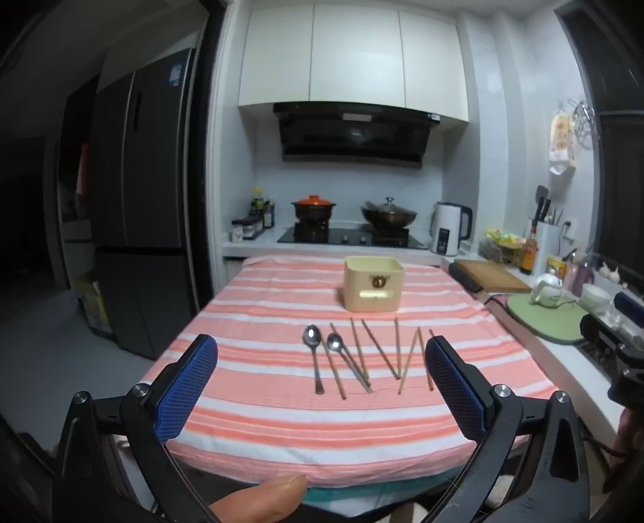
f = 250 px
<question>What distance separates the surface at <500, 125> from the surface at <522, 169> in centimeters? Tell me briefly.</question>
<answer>Roughly 28.5 centimeters.</answer>
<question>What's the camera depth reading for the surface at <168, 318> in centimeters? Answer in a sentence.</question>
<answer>It's 118.7 centimeters away.</answer>
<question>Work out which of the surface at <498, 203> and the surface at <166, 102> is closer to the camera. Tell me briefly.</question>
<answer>The surface at <166, 102>, by the look of it.</answer>
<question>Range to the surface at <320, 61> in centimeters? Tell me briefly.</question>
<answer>Close to 98.3 centimeters.</answer>
